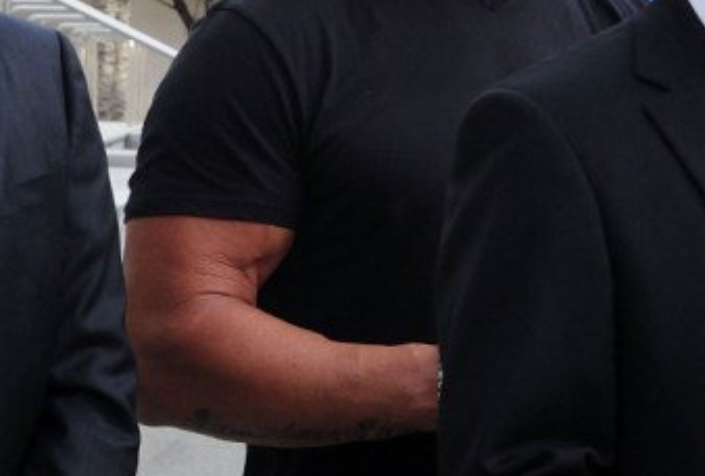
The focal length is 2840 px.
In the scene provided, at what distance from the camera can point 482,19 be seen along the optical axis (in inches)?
144

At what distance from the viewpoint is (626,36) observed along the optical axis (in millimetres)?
2758

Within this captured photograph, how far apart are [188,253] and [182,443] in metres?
5.20

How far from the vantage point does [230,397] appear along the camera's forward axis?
3552mm

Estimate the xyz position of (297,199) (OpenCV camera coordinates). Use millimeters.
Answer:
(-69, -48, 3550)

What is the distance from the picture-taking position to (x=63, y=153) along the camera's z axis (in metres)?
3.46

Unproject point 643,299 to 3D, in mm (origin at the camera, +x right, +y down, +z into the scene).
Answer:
(266, 56, 2601)

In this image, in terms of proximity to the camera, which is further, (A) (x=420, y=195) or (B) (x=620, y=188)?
(A) (x=420, y=195)

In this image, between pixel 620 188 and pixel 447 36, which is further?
pixel 447 36

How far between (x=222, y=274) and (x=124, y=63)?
123 ft

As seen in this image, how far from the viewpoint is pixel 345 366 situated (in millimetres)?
3418

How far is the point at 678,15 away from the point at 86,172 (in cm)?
98

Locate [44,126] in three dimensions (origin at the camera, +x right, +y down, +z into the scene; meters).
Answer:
(-0.37, -0.14, 3.44)

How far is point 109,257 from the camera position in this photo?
347 cm

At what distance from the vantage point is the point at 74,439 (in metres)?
3.35

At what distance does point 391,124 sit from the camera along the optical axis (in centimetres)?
350

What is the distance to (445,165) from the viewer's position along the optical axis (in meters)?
3.49

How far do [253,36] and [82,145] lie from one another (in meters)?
0.27

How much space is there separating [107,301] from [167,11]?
66218 millimetres

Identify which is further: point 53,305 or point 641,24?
point 53,305

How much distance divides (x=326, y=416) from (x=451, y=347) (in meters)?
0.78
